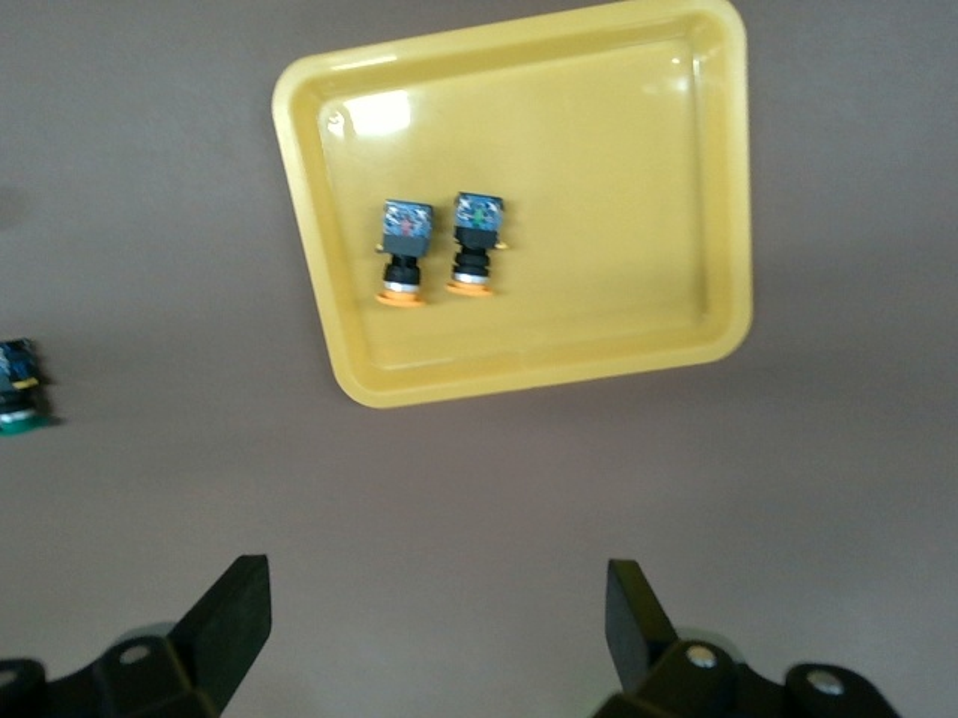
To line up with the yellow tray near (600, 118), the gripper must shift right.
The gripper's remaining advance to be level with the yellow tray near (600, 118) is 29.6 centimeters.
